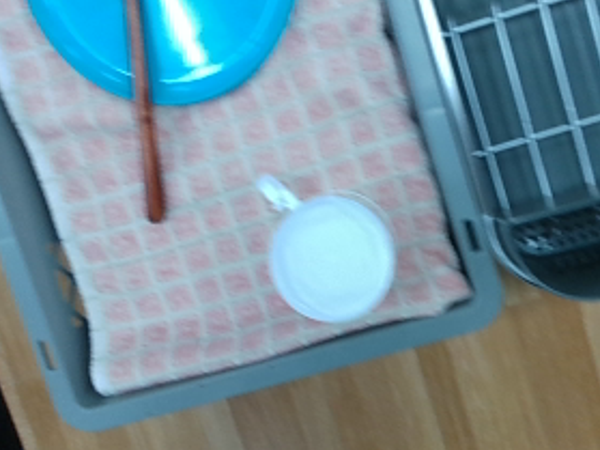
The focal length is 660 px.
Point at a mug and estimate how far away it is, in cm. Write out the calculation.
Pixel: (332, 257)
Edge pixels: (323, 197), (342, 322)
Apparent span = √((342 - 323)² + (322 - 197)²) = 126 px
Actual span ≈ 6.8 cm
Distance from the camera = focal length · actual span / apparent span = 660 · 6.8 / 126 = 35.6 cm
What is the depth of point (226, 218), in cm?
42.9
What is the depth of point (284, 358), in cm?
41.6
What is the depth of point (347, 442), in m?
0.548
